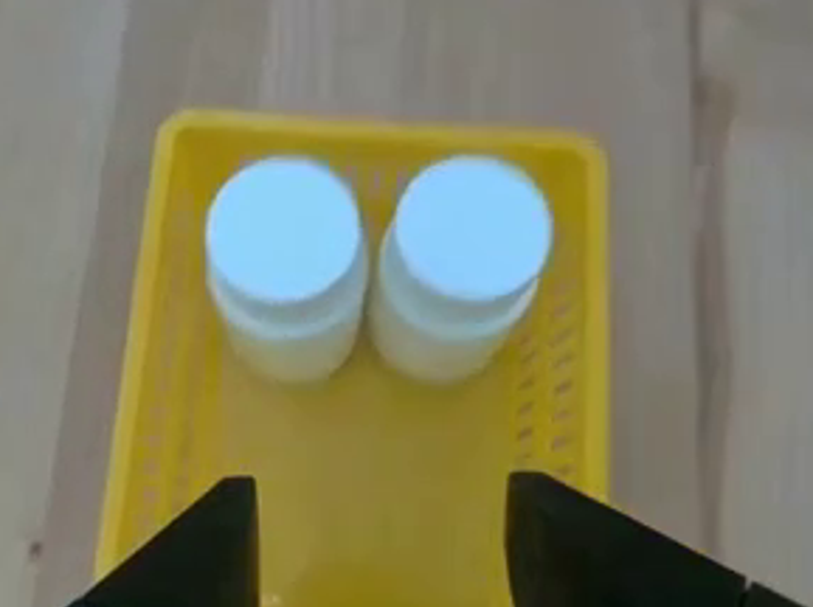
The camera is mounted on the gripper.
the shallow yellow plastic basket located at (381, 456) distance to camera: 26.6 cm
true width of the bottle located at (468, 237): 3.5 cm
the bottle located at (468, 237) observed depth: 20.5 cm
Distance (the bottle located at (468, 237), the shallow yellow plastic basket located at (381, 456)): 8.4 cm
